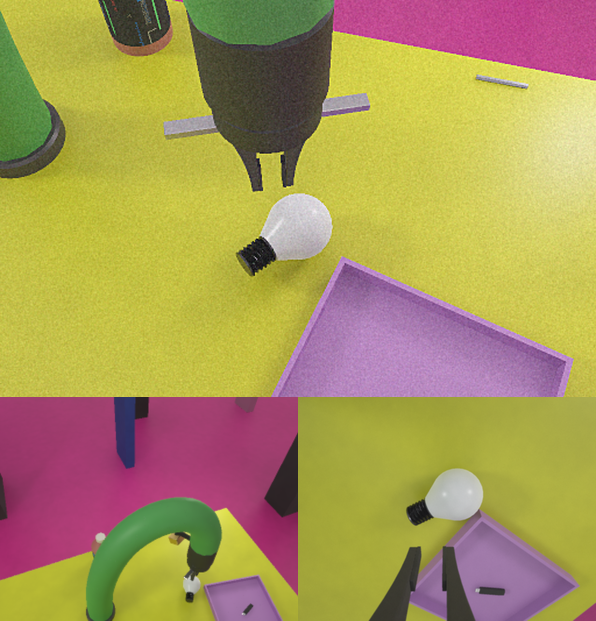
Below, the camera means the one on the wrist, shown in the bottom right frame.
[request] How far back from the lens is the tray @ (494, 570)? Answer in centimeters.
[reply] It's about 28.6 cm away.
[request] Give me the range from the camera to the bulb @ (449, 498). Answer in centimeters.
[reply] Close to 17.5 cm.
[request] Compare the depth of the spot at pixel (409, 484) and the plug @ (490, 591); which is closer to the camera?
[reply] The spot at pixel (409, 484) is nearer.
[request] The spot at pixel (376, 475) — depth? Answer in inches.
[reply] That's 8.7 in.
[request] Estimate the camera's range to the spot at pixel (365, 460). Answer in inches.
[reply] Maybe 8.4 in.
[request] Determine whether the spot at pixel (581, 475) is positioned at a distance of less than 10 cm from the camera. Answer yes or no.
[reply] No.
